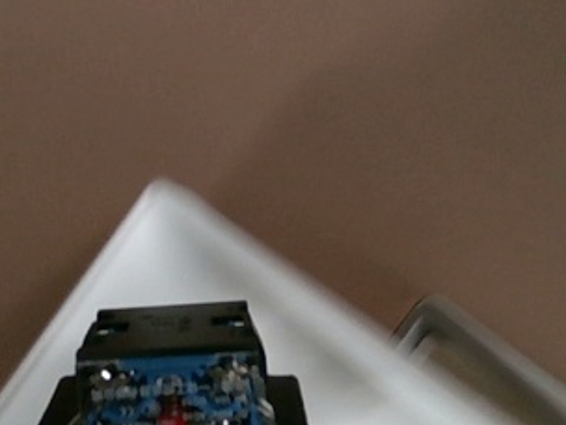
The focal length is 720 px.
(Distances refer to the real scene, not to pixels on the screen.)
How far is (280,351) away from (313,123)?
6.37 inches

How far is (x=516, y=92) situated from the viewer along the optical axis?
0.376 m

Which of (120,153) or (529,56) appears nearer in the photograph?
(120,153)

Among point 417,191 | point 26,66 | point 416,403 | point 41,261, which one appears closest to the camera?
point 416,403

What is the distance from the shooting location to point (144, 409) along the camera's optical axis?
0.134 metres

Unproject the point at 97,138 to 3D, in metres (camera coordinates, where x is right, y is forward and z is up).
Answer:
(-0.090, 0.343, 0.036)

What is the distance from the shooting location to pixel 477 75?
370mm

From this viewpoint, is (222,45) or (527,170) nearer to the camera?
(222,45)

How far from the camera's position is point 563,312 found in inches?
16.18

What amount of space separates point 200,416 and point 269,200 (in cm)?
23.6

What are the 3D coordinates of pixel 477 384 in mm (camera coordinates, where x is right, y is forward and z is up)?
(103, 404, -91)

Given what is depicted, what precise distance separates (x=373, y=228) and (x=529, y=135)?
0.095 m

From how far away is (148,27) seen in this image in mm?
334

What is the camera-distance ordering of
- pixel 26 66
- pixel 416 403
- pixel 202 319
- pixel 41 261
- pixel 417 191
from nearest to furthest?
pixel 202 319, pixel 416 403, pixel 26 66, pixel 41 261, pixel 417 191

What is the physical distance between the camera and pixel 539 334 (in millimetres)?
411

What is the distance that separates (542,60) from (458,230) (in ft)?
0.318

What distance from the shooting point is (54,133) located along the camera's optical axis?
1.110 ft

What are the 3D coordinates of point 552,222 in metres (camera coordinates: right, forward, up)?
(0.142, 0.397, -0.005)

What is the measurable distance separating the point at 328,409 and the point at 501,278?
7.76 inches

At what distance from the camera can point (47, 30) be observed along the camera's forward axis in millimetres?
326

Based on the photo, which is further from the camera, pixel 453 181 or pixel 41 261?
pixel 453 181

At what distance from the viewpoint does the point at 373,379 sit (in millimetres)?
236

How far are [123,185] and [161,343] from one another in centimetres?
22.2
